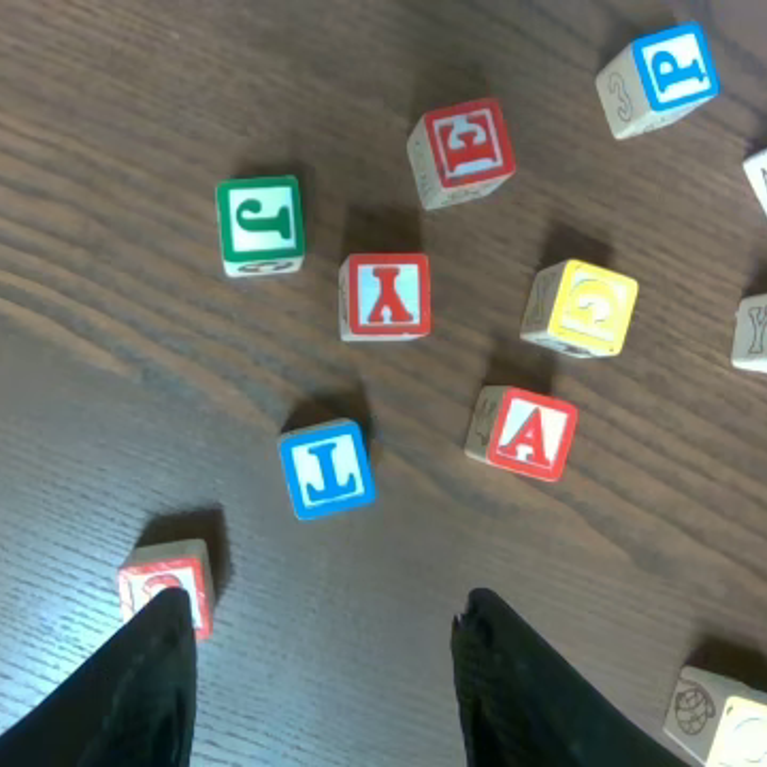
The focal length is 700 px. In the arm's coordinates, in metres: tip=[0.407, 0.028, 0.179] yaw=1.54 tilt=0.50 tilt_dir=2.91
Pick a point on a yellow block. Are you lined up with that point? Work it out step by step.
Yellow block: pixel (597, 295)
Going straight down, the gripper lands at: (265, 481)
Error right in the image ≈ 0.123 m
Error up in the image ≈ 0.074 m
Image right, in the arm's axes = (cos(yaw), sin(yaw)) = (cos(1.54), sin(1.54)) = (0.031, 1.000)
Image up, in the arm's axes = (-sin(yaw), cos(yaw)) = (-1.000, 0.031)
Move = error right · image right + error up · image up = 0.123 · (0.031, 1.000) + 0.074 · (-1.000, 0.031) = (-0.070, 0.125) m
New position = tip + move = (0.407, 0.028) + (-0.070, 0.125) = (0.337, 0.153) m
Length of the move = √((-0.070)² + 0.125²) = 0.143 m
Lined up (within 0.02 m)? 0.143 ≥ 0.02, so no
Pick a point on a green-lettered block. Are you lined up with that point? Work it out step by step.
Green-lettered block: pixel (256, 201)
Going straight down, the gripper lands at: (265, 481)
Error right in the image ≈ -0.006 m
Error up in the image ≈ 0.104 m
Image right, in the arm's axes = (cos(yaw), sin(yaw)) = (cos(1.54), sin(1.54)) = (0.031, 1.000)
Image up, in the arm's axes = (-sin(yaw), cos(yaw)) = (-1.000, 0.031)
Move = error right · image right + error up · image up = -0.006 · (0.031, 1.000) + 0.104 · (-1.000, 0.031) = (-0.104, -0.003) m
New position = tip + move = (0.407, 0.028) + (-0.104, -0.003) = (0.303, 0.025) m
Length of the move = √((-0.104)² + (-0.003)²) = 0.104 m
Lined up (within 0.02 m)? 0.104 ≥ 0.02, so no
